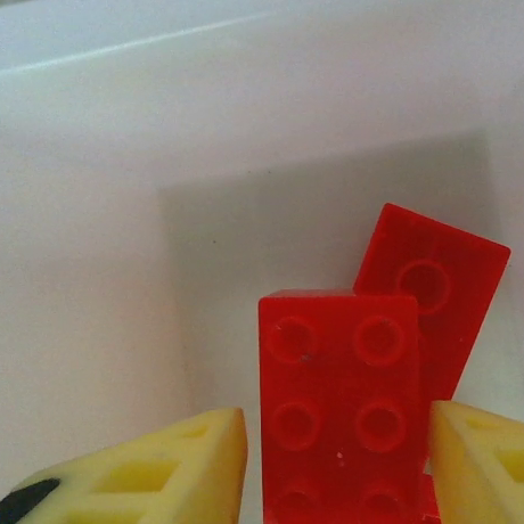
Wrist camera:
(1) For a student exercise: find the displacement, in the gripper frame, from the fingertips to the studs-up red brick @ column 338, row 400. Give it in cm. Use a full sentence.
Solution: Relative to the gripper's fingertips, the studs-up red brick @ column 338, row 400 is positioned 0.0 centimetres to the right, 1.0 centimetres up and 0.3 centimetres back.
